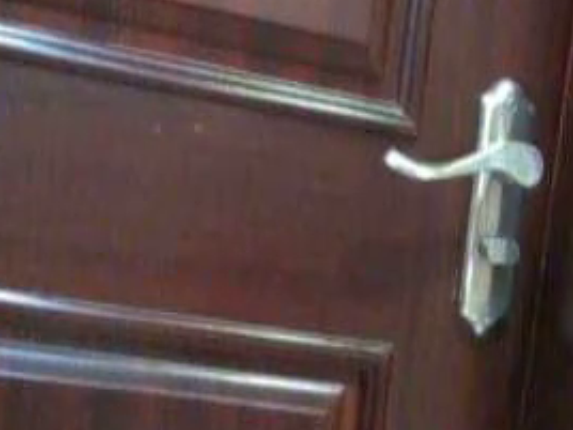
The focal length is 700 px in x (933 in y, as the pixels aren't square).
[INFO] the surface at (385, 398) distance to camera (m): 0.57
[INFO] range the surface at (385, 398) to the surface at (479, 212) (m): 0.14
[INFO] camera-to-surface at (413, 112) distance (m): 0.56
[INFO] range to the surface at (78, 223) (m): 0.54
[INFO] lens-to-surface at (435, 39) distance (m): 0.56
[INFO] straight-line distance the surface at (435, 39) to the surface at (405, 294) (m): 0.15
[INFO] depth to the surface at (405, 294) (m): 0.57
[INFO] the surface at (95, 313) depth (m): 0.54
